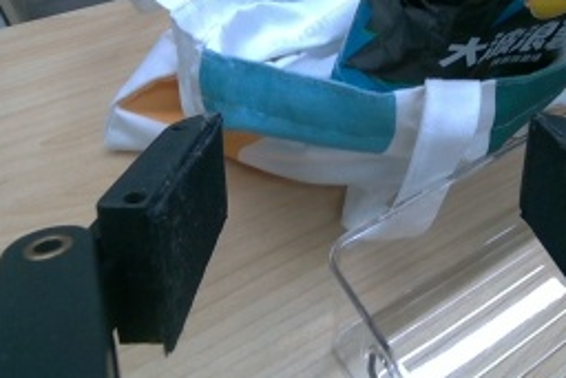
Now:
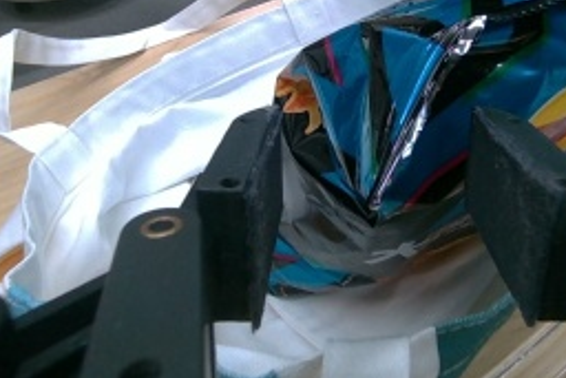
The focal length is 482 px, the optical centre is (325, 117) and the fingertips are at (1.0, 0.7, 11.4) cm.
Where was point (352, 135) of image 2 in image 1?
out of view
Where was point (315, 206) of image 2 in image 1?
[407, 16]
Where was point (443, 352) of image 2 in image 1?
[498, 108]
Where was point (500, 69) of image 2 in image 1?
out of view
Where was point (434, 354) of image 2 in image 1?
[492, 105]
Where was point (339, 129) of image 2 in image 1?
out of view
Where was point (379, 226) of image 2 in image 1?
[462, 6]
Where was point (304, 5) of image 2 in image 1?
out of view
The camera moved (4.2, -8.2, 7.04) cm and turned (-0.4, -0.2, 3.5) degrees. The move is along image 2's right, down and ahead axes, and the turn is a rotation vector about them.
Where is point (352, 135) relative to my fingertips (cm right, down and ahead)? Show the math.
Same point in image 1: out of view, so can't triangulate
Depth by eye ≈ 11.4 cm
Right of the camera = (x - centre x) × depth / focal length = (352 - 325) × 11.4 / 482 = 0.6 cm
Down from the camera = (y - centre y) × depth / focal length = (135 - 117) × 11.4 / 482 = 0.4 cm
From the fingertips = (right, down, depth) - fingertips = (0.6, 0.4, 11.4) - (1.0, 0.7, 11.4) = (-0.4, -0.3, 0.0) cm
Would closing now pinch that exact spot? yes
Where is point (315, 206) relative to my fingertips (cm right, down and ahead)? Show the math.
Same point in image 1: (407, 16)
Lens distortion: small
Corrected for the turn = (407, 16) rotated by (0.4, 0.2, -3.5) degrees = (402, 8)
Shift in y = 8 - 206 = -198 px
Pixels from centre = 8 - 117 = -109 px
Depth = (focal length × move down - pixels from centre × move ahead) / shift = (482 × (-8.2) - (-109) × 7.04) / (-198) = (-3952.4 - (-767.36)) / (-198) = -3185.04 / (-198) = 16.1 cm
Right of the camera = (x - centre x) × depth / focal length = (315 - 325) × 16.1 / 482 = -0.3 cm
Down from the camera = (y - centre y) × depth / focal length = (206 - 117) × 16.1 / 482 = 3.0 cm
From the fingertips = (right, down, depth) - fingertips = (-0.3, 3.0, 16.1) - (1.0, 0.7, 11.4) = (-1.3, 2.3, 4.7) cm
Would closing now pinch that exact spot? no
